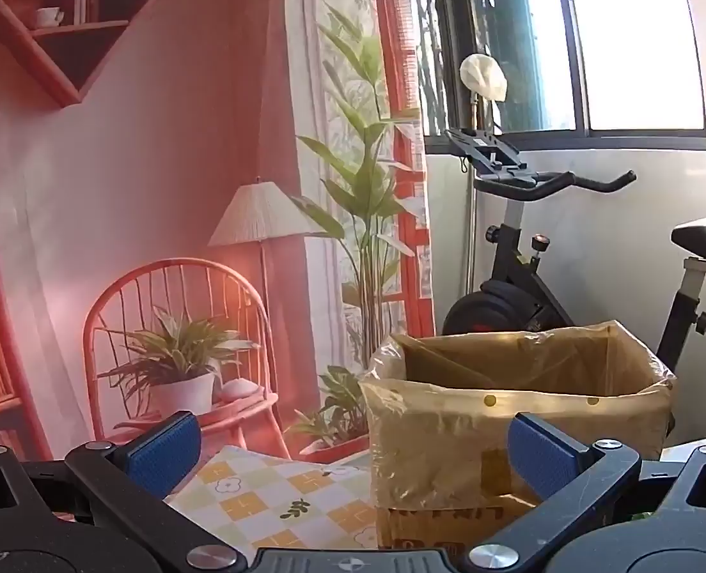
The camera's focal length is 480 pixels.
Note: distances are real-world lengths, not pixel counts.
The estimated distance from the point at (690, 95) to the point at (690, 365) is thirty-two inches.
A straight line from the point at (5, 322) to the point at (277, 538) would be twenty-four inches long.
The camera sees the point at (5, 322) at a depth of twenty-seven inches.
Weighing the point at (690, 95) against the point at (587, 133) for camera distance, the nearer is the point at (690, 95).
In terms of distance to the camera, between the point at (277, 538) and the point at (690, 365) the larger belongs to the point at (690, 365).
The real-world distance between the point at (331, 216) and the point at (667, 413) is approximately thirty-three inches.
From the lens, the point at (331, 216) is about forty-three inches away.
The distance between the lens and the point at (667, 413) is fourteen inches.
